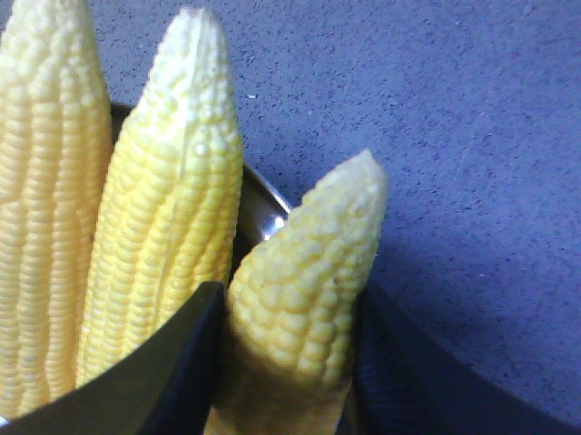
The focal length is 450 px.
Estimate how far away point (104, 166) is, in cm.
14.7
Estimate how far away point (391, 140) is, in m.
0.325
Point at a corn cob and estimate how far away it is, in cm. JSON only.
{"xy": [168, 213], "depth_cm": 12.7}
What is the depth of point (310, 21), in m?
0.359
